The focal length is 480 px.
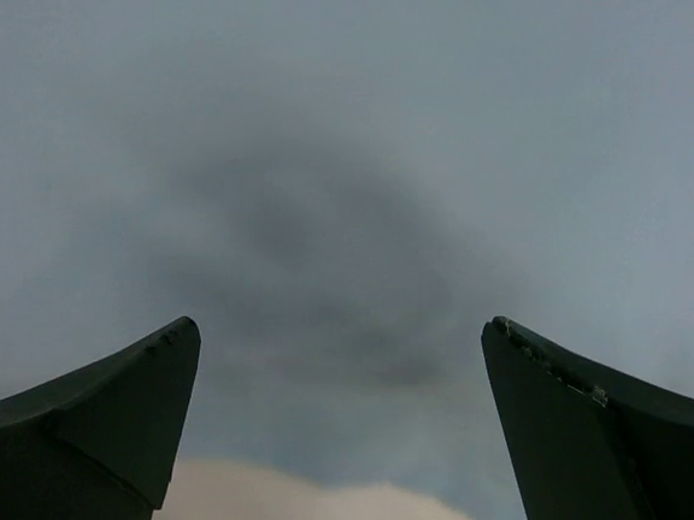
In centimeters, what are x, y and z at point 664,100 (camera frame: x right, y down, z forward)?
(16.8, -8.5, 24.7)

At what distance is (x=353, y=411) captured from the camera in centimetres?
27.5

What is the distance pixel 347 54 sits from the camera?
276 mm

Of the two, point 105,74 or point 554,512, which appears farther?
point 105,74

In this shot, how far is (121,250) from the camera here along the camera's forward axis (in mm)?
286

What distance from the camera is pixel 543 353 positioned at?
108 mm

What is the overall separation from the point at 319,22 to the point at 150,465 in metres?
0.255

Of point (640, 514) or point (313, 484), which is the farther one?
point (313, 484)

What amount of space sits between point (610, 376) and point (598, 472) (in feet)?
0.066

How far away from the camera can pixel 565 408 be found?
0.311 feet

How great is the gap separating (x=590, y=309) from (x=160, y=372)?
0.230m

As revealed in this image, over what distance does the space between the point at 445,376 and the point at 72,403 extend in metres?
0.221

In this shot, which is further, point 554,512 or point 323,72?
point 323,72

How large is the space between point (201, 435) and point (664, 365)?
26.4 centimetres

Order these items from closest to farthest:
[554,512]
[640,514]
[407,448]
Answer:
1. [640,514]
2. [554,512]
3. [407,448]

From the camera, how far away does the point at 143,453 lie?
0.108m

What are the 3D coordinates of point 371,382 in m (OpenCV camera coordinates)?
(0.014, 0.071, 0.275)

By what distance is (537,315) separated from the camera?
0.265 meters

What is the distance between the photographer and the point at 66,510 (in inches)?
3.09

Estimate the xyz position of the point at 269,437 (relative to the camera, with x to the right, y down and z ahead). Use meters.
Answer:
(-0.046, 0.105, 0.280)

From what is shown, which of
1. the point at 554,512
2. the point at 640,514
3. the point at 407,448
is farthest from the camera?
the point at 407,448

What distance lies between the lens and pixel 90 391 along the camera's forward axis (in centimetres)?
8.8

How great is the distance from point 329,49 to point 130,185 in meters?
0.145
